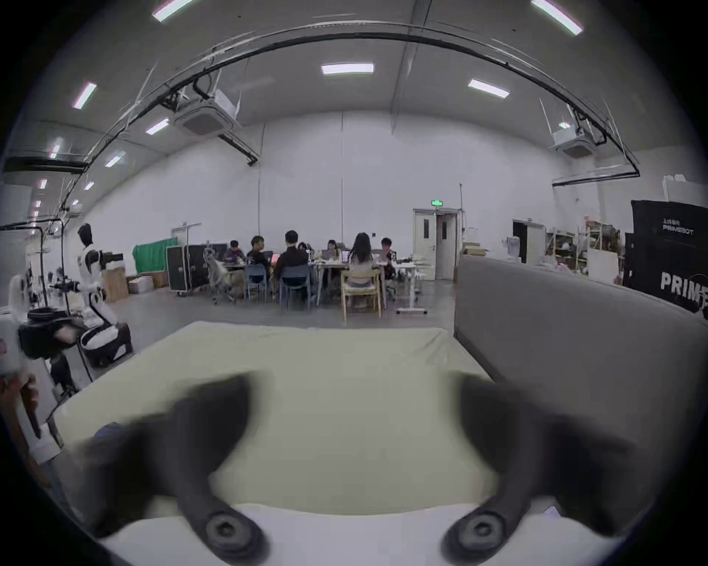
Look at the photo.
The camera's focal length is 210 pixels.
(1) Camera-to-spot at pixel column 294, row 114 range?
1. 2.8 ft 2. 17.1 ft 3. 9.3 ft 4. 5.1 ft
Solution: 2. 17.1 ft
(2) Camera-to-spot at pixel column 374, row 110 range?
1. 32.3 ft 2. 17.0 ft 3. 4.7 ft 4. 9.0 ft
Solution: 2. 17.0 ft
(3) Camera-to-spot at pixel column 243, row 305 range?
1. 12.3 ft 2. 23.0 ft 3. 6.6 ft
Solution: 1. 12.3 ft
